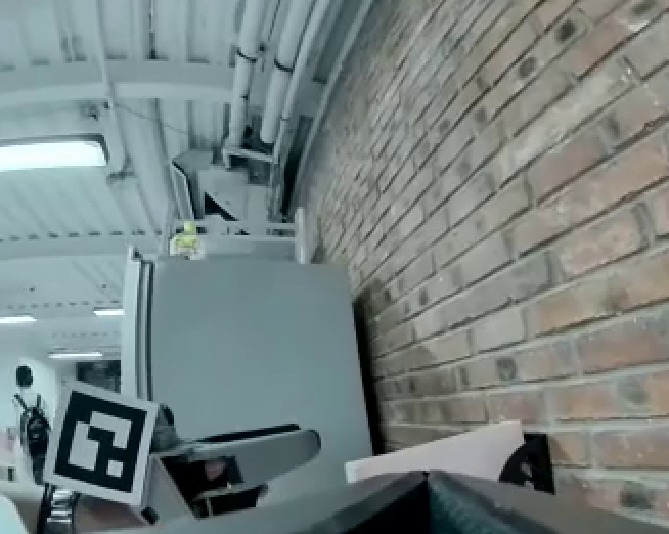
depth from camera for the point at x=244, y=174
roughly 205.1 centimetres

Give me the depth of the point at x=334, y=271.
roughly 85.6 centimetres

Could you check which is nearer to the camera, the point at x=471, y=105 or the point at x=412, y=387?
the point at x=471, y=105

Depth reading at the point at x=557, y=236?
roughly 32.0 centimetres

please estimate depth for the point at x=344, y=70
roughly 129.5 centimetres

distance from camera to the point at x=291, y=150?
roughly 216.2 centimetres

